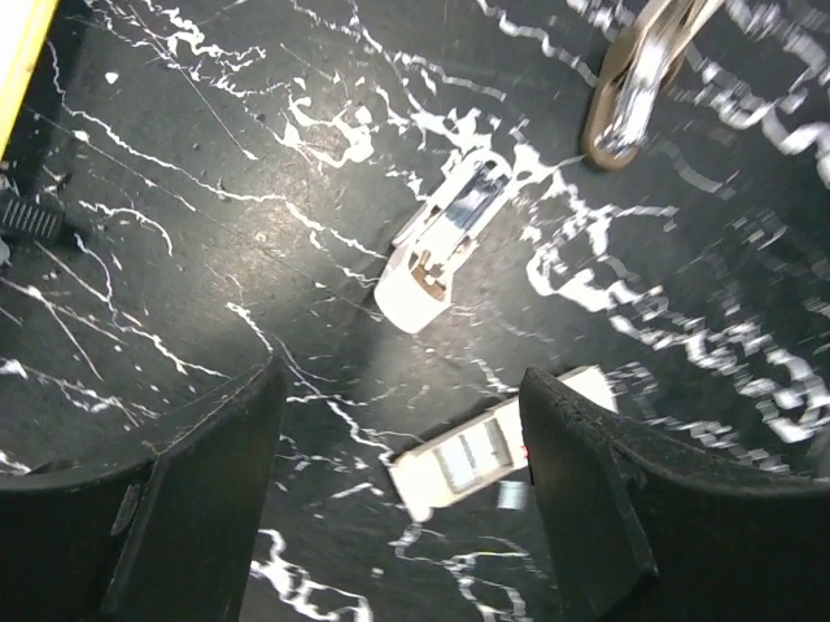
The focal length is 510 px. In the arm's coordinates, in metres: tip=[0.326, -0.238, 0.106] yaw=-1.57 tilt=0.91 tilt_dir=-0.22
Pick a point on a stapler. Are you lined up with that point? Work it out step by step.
Stapler: at (433, 245)
Going straight down, the gripper lands at: (351, 357)
Offset right in the picture: about 0.031 m
Offset up in the picture: about 0.048 m
Picture right, in the arm's axes = (cos(yaw), sin(yaw)) = (cos(-1.57), sin(-1.57)) = (0.001, -1.000)
Picture up, in the arm's axes = (-sin(yaw), cos(yaw)) = (1.000, 0.001)
Move = offset right * picture right + offset up * picture up = 0.031 * (0.001, -1.000) + 0.048 * (1.000, 0.001) = (0.048, -0.031) m
Goal = tip + move = (0.326, -0.238) + (0.048, -0.031) = (0.374, -0.269) m
Length of the move = sqrt(0.048^2 + (-0.031)^2) = 0.057 m
Lined up (within 0.02 m)? 0.057 >= 0.02, so no
